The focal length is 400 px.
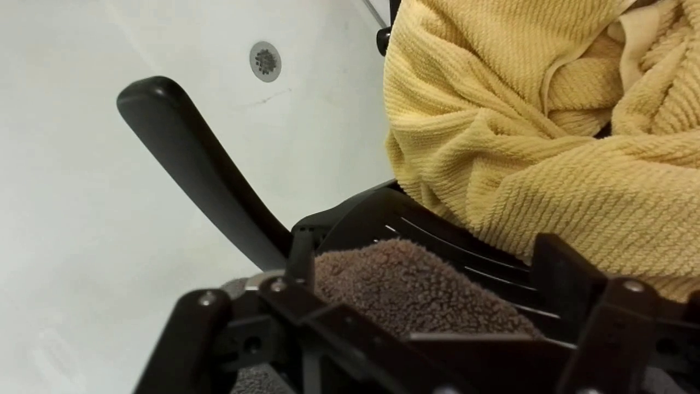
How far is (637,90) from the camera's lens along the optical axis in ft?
1.022

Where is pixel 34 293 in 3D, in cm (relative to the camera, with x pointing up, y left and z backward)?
(-22.5, 75.4, -96.2)

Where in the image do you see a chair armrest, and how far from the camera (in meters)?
(202,164), 0.277 meters

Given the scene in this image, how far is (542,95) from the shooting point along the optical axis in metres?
0.356

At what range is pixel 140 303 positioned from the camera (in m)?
1.079

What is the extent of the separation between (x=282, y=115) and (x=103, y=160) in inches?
19.06

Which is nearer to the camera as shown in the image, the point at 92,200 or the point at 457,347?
the point at 457,347

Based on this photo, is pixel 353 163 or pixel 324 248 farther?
pixel 353 163

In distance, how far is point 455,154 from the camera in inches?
14.39

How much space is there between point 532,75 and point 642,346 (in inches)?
12.53

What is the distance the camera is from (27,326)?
0.958 metres

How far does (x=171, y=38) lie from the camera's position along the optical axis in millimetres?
1179

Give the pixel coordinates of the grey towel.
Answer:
[404, 290]

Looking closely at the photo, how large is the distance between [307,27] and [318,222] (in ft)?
2.644

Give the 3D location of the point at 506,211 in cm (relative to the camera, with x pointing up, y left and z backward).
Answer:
(-1.0, -12.1, -30.9)

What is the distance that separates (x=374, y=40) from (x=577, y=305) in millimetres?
941

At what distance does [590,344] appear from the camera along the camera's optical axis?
8.5 cm

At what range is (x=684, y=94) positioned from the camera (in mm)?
296

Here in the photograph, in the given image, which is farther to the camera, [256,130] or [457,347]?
[256,130]
